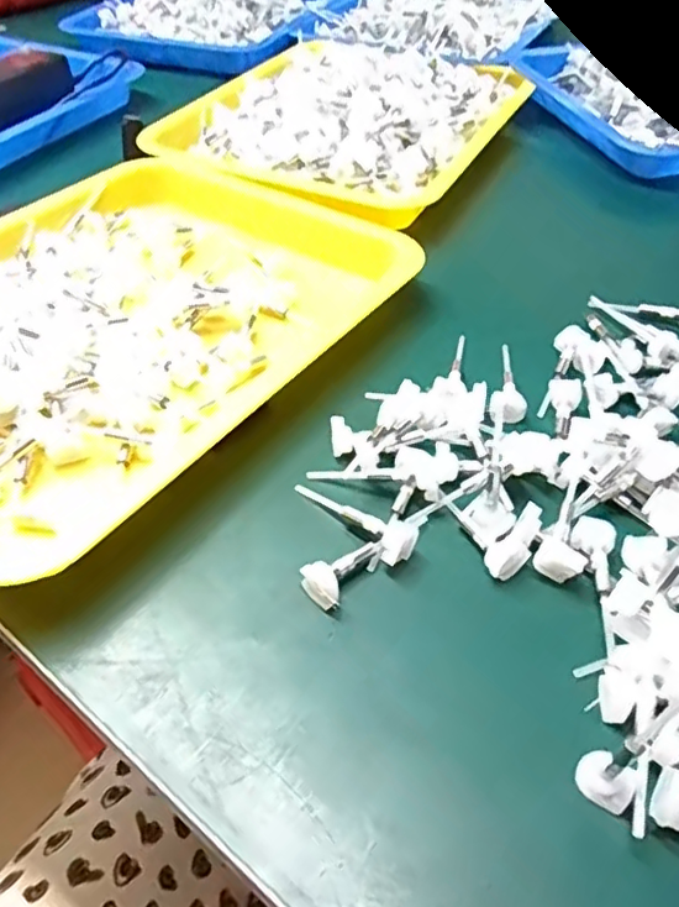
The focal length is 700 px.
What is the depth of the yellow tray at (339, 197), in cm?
61.8
